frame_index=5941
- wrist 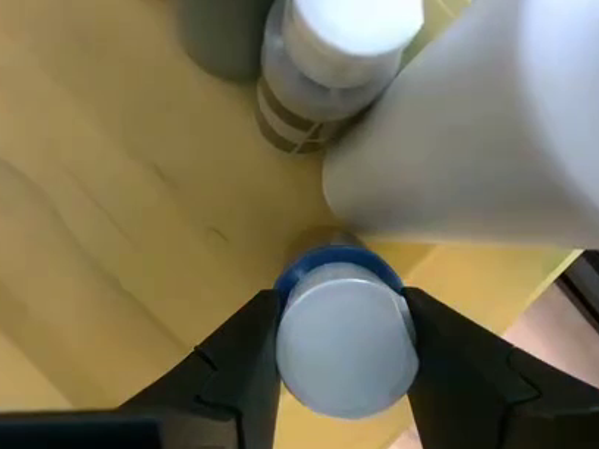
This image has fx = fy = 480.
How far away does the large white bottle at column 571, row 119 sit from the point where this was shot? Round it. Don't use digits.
two inches

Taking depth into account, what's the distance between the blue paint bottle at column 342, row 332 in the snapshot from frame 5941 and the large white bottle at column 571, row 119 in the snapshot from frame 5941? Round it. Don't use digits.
two inches

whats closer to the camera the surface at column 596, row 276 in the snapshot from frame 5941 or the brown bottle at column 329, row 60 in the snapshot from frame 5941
the brown bottle at column 329, row 60 in the snapshot from frame 5941

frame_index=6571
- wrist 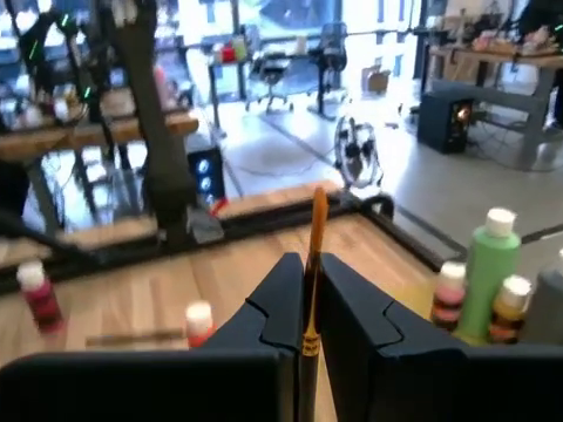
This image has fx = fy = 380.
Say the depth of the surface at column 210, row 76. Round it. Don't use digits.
one hundred seventy-two inches

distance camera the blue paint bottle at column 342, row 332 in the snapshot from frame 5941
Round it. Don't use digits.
three inches

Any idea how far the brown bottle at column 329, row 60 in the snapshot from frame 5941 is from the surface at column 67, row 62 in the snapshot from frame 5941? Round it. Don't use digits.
five inches

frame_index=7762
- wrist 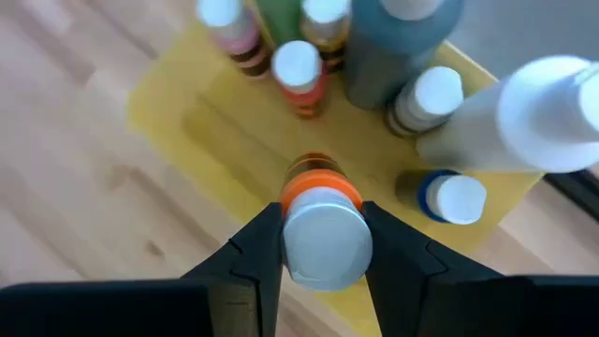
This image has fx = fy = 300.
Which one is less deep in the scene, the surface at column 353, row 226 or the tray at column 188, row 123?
the surface at column 353, row 226

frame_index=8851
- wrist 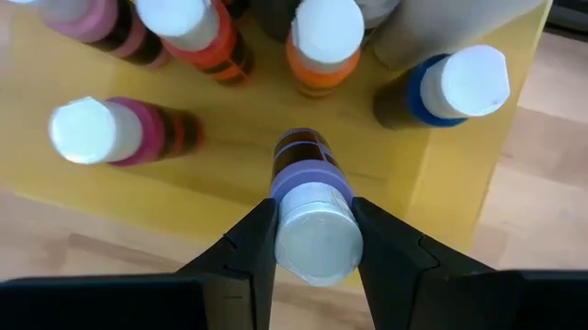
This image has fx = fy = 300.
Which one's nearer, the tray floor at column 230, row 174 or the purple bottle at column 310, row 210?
the purple bottle

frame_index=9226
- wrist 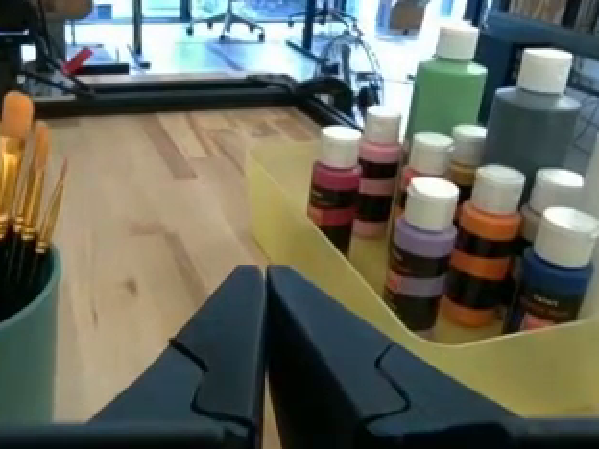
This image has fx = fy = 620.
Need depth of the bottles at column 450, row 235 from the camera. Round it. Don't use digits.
fifteen inches

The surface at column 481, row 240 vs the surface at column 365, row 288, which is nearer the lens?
the surface at column 365, row 288

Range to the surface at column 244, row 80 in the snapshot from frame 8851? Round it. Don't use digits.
eight inches

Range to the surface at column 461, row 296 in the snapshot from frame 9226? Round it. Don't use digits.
sixteen inches

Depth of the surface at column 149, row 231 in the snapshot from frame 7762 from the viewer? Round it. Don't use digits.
eleven inches

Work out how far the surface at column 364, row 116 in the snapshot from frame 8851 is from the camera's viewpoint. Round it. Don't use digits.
eight inches

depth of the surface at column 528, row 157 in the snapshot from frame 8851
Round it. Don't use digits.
eight inches

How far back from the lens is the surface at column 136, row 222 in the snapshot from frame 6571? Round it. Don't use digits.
thirty-one inches

